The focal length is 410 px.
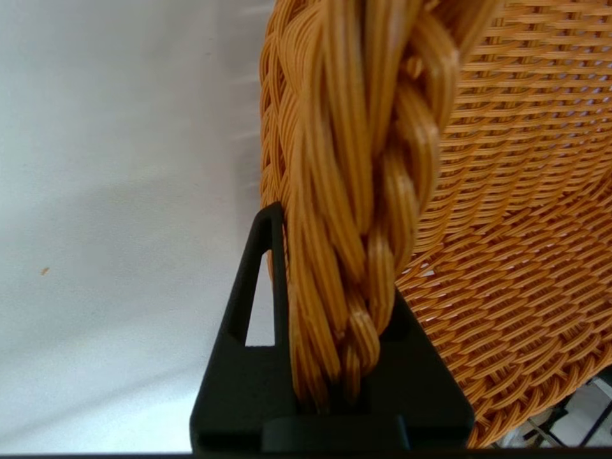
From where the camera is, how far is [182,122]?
0.139m

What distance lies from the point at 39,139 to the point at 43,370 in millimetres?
98

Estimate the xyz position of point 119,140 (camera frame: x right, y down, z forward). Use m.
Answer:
(-0.061, -0.029, 0.131)

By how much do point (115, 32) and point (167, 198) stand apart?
0.057 m

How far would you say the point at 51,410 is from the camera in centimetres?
17.1

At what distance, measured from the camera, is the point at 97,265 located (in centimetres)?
14.9

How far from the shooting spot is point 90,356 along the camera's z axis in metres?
0.168

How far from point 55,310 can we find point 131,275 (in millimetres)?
31

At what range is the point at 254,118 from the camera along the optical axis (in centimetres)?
15.1

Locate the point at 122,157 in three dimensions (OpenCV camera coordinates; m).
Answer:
(-0.062, -0.024, 0.134)

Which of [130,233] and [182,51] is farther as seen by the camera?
[130,233]

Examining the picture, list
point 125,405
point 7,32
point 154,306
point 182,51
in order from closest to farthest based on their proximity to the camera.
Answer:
point 7,32 → point 182,51 → point 154,306 → point 125,405

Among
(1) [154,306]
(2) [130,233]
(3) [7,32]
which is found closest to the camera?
(3) [7,32]

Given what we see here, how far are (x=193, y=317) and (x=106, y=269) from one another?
49 millimetres

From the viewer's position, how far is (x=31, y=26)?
10.5 centimetres

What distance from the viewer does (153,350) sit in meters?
0.184

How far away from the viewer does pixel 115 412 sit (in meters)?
0.191

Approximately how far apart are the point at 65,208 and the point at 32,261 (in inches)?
0.92

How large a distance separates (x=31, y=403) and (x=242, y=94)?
15.5cm

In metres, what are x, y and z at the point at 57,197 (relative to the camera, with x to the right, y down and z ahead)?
(-0.082, -0.010, 0.129)

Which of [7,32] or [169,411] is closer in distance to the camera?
[7,32]

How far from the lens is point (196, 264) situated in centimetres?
17.2

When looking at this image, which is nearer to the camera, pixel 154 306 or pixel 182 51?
pixel 182 51
